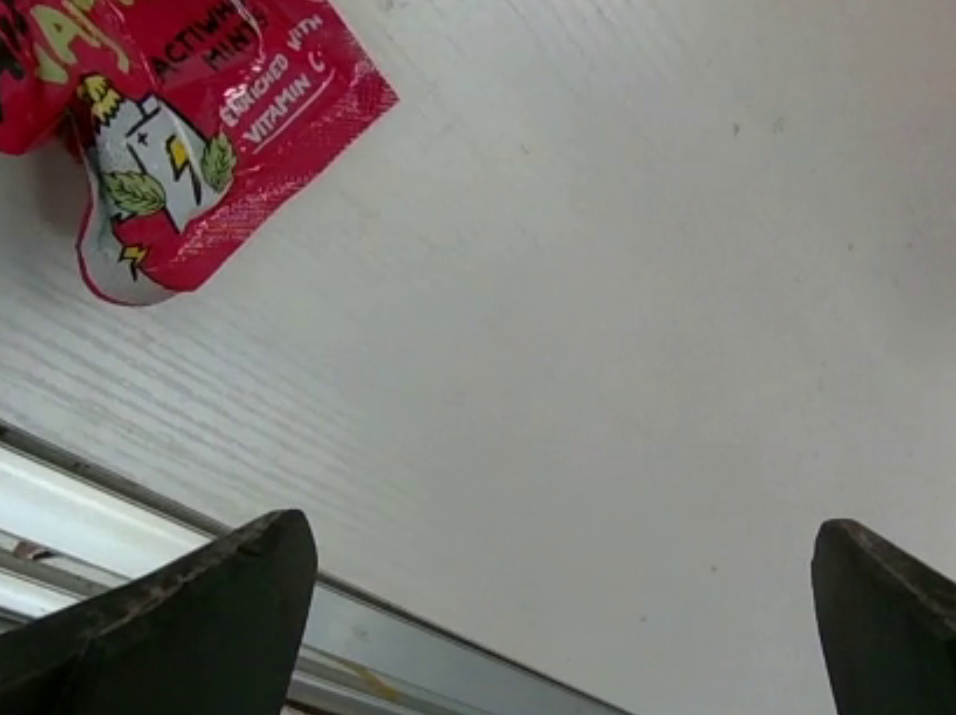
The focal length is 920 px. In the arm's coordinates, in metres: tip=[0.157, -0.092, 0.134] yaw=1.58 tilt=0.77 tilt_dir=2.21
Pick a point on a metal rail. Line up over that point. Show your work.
Metal rail: pixel (442, 676)
Spot straight below the gripper: (284, 317)
Offset right in the picture ~ 0.036 m
Offset up in the picture ~ -0.141 m
Picture right, in the arm's axes = (cos(yaw), sin(yaw)) = (cos(1.58), sin(1.58)) = (-0.009, 1.000)
Picture up, in the arm's axes = (-sin(yaw), cos(yaw)) = (-1.000, -0.009)
Move = offset right * picture right + offset up * picture up = 0.036 * (-0.009, 1.000) + (-0.141) * (-1.000, -0.009) = (0.141, 0.037) m
New position = tip + move = (0.157, -0.092) + (0.141, 0.037) = (0.298, -0.055) m
Distance to move = sqrt(0.141**2 + 0.037**2) = 0.146 m
Lined up before the move (within 0.02 m)? 0.146 >= 0.02, so no
